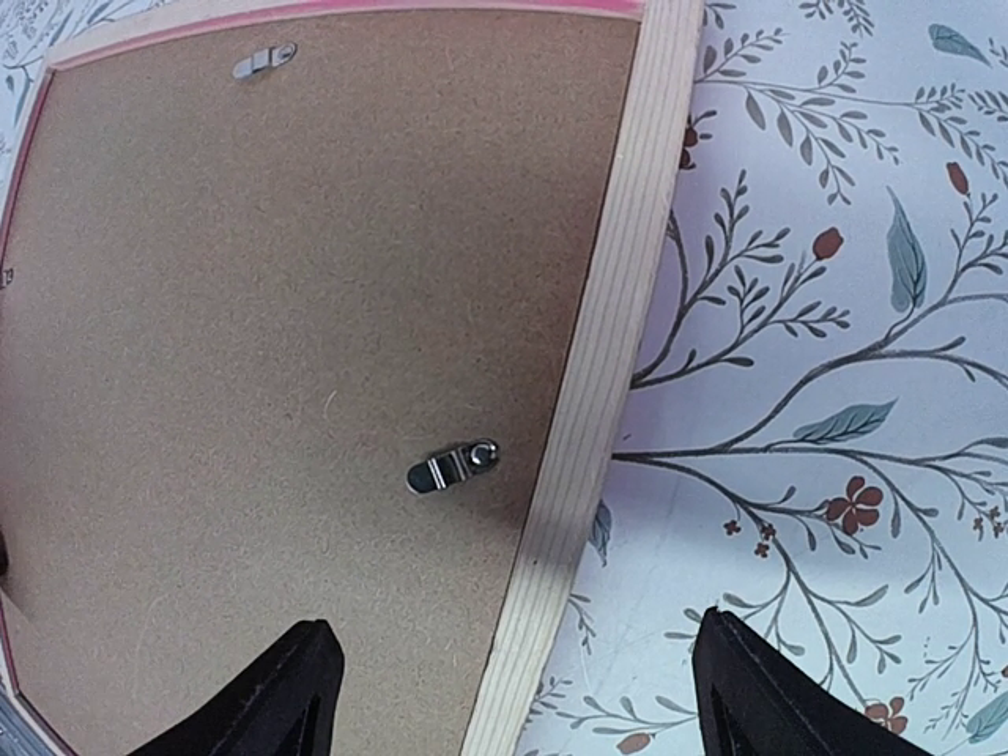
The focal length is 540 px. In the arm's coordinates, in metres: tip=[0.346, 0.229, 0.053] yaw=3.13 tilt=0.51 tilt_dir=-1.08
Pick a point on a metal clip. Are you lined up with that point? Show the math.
Metal clip: at (466, 460)
Where the gripper would land: (543, 596)
Offset right in the image ≈ -0.020 m
Offset up in the image ≈ 0.032 m
Image right, in the arm's axes = (cos(yaw), sin(yaw)) = (cos(3.13), sin(3.13)) = (-1.000, 0.012)
Image up, in the arm's axes = (-sin(yaw), cos(yaw)) = (-0.012, -1.000)
Move = offset right × image right + offset up × image up = -0.020 × (-1.000, 0.012) + 0.032 × (-0.012, -1.000) = (0.020, -0.032) m
Target = tip + move = (0.346, 0.229) + (0.020, -0.032) = (0.366, 0.197) m
Length of the move = √(0.020² + (-0.032)²) = 0.038 m
Lined up (within 0.02 m)? 0.038 ≥ 0.02, so no
